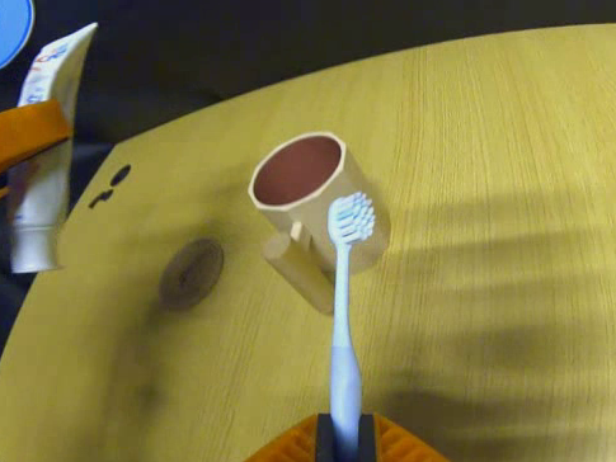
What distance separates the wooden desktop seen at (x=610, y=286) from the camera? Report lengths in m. approx. 0.215 m
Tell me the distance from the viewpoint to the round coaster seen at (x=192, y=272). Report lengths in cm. approx. 44.3 cm
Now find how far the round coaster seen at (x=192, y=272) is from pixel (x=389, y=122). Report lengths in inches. approx. 11.4 in
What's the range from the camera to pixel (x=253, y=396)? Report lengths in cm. approx. 30.6 cm
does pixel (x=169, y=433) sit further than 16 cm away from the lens yes
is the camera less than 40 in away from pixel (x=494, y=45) yes
